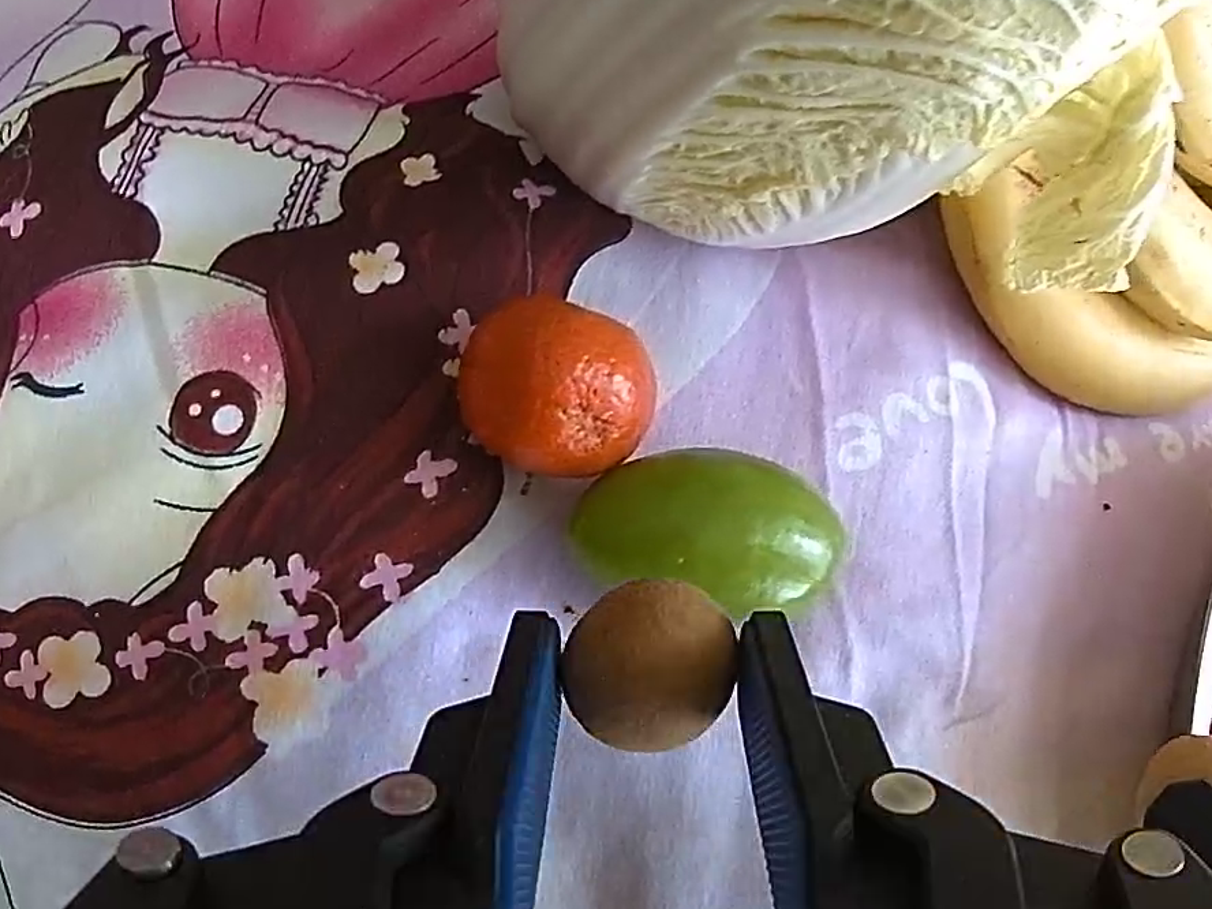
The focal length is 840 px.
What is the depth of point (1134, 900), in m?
0.060
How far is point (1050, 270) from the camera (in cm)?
15.6
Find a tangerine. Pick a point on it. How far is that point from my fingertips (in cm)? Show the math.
Where the fingertips would meet: pixel (639, 642), depth ≈ 13.1 cm
Tangerine: pixel (557, 388), depth ≈ 15.8 cm
Forward = object depth - fingertip depth = 15.8 - 13.1 = 2.7 cm
Right of the fingertips ≈ -1.6 cm
Down from the fingertips ≈ -4.2 cm
Total distance = √(forward² + right² + down²) = √(2.7² + (-1.6)² + (-4.2)²) = 5.2 cm
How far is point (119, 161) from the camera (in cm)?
17.0
